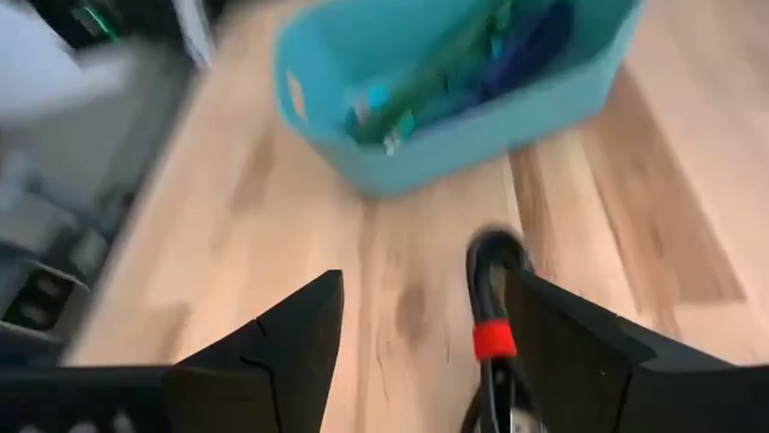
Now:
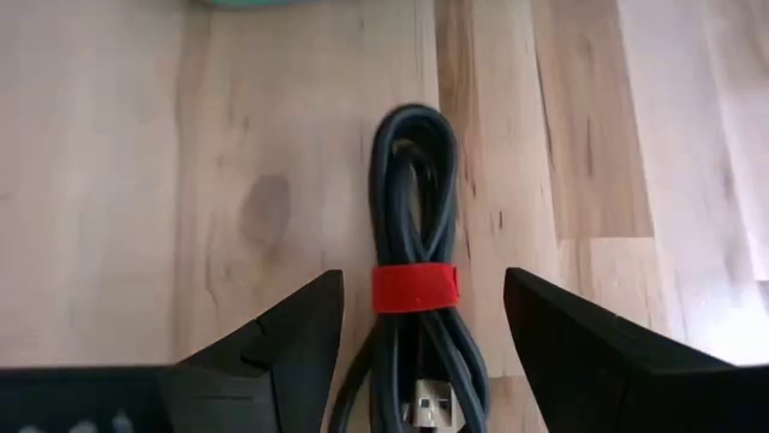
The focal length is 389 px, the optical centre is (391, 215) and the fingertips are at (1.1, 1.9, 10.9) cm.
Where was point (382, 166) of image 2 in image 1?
[473, 266]
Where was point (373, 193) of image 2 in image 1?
[469, 284]
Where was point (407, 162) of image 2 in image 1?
[491, 262]
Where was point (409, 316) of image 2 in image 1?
[501, 365]
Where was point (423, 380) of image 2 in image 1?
[515, 410]
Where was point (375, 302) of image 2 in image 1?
[475, 355]
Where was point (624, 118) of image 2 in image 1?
[685, 206]
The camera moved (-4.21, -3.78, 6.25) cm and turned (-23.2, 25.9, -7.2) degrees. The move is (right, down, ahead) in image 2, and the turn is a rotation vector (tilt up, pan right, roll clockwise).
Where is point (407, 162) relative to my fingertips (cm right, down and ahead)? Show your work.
Same point in image 1: (491, 262)
Lens distortion: small
Corrected for the turn = (491, 262) rotated by (23.2, -25.9, 7.2) degrees = (314, 100)
Parallax in x = 314 - 407 = -93 px
Pixels from centre = 314 - 391 = -77 px
Depth = (focal length * move right - pixels from centre * move ahead) / parallax = (389 * (-4.21) - (-77) * 6.25) / (-93) = (-1637.69 - (-481.25)) / (-93) = -1156.44 / (-93) = 12.4 cm
Right of the camera = (x - centre x) * depth / focal length = (407 - 391) * 12.4 / 389 = 0.5 cm
Down from the camera = (y - centre y) * depth / focal length = (162 - 215) * 12.4 / 389 = -1.7 cm
Offset = (right, down, depth) - fingertips = (0.5, -1.7, 12.4) - (1.1, 1.9, 10.9) = (-0.6, -3.6, 1.5) cm
Between the fingers? no
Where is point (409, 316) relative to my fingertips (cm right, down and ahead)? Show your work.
Same point in image 1: (501, 365)
Lens distortion: small
Corrected for the turn = (501, 365) rotated by (23.2, -25.9, 7.2) degrees = (310, 198)
Parallax in y = 198 - 316 = -118 px
Pixels from centre = 198 - 215 = -17 px
Depth = (focal length * move down - pixels from centre * move ahead) / parallax = (389 * (-3.78) - (-17) * 6.25) / (-118) = (-1470.42 - (-106.25)) / (-118) = -1364.17 / (-118) = 11.6 cm
Right of the camera = (x - centre x) * depth / focal length = (409 - 391) * 11.6 / 389 = 0.5 cm
Down from the camera = (y - centre y) * depth / focal length = (316 - 215) * 11.6 / 389 = 3.0 cm
Offset = (right, down, depth) - fingertips = (0.5, 3.0, 11.6) - (1.1, 1.9, 10.9) = (-0.6, 1.1, 0.7) cm
Between the fingers? maybe
